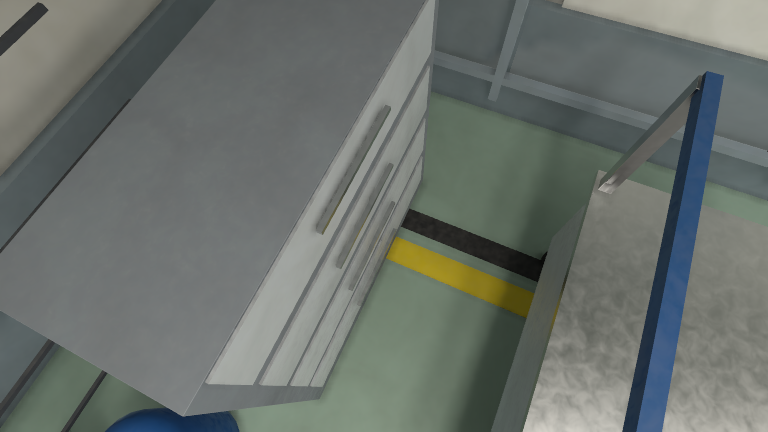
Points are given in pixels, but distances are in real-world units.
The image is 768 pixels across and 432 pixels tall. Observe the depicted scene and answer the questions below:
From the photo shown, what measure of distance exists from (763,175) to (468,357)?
223.4cm

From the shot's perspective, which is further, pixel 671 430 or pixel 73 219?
pixel 671 430

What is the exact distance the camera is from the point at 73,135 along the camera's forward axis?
214.4 cm

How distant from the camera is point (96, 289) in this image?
103.6 centimetres

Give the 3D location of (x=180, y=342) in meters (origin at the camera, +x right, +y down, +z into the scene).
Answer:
(-0.494, 0.307, 0.973)

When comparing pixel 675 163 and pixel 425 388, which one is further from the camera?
pixel 675 163

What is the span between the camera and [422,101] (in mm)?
1911

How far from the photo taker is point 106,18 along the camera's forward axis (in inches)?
84.82

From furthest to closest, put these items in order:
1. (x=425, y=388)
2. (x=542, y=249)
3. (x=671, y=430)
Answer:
(x=542, y=249) > (x=425, y=388) > (x=671, y=430)

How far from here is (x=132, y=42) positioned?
2287 millimetres

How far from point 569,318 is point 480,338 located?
878 millimetres

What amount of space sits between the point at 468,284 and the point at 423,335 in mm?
437

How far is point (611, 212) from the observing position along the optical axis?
1.853 meters

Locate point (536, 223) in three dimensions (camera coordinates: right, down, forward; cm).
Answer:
(104.7, 5.1, 275.0)

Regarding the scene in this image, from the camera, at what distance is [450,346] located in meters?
2.459

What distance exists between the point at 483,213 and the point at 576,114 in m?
0.951

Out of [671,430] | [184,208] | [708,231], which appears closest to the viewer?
[184,208]

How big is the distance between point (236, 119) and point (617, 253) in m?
1.650

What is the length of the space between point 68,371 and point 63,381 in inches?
2.33

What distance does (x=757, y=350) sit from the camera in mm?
1594

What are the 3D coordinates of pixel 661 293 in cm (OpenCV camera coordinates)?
(69.5, 19.4, 100.4)

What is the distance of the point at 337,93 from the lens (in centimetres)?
125.3

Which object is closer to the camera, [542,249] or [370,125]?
[370,125]
